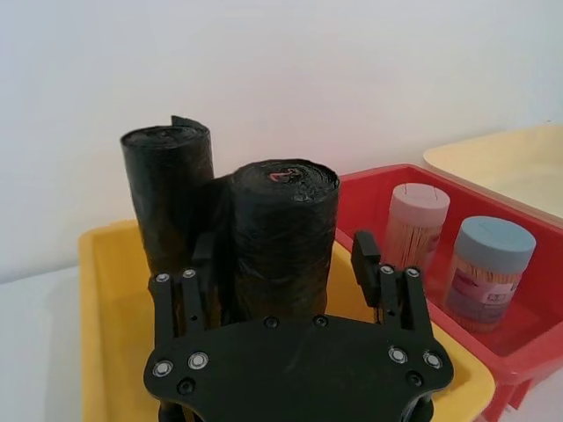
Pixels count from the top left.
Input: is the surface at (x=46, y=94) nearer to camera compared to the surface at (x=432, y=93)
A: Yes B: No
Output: A
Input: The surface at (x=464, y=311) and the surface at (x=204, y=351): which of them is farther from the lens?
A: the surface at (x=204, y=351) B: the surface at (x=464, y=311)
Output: B
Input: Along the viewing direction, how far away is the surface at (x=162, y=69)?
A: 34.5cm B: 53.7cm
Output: A
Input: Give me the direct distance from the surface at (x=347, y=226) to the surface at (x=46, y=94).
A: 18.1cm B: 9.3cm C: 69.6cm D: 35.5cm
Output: D
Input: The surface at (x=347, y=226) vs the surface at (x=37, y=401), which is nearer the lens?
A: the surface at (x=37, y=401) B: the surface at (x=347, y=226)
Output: A
